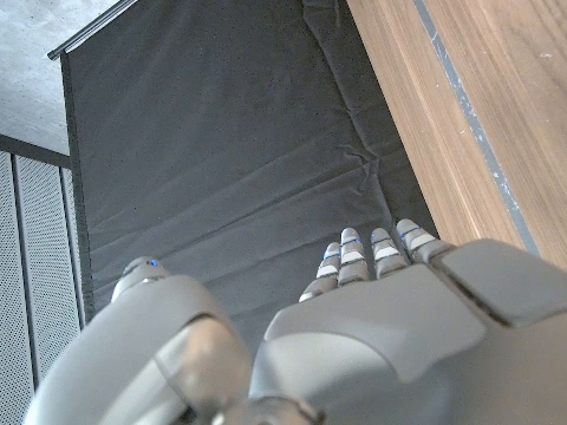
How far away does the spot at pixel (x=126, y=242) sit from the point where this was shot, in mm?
around 714 millimetres

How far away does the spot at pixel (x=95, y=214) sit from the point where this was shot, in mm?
around 772 millimetres

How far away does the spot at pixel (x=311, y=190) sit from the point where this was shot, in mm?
around 565 millimetres

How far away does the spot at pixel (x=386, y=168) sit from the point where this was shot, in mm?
around 519 millimetres

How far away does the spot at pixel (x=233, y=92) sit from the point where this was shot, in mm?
around 687 millimetres

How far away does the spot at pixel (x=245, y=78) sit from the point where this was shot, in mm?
around 682 millimetres

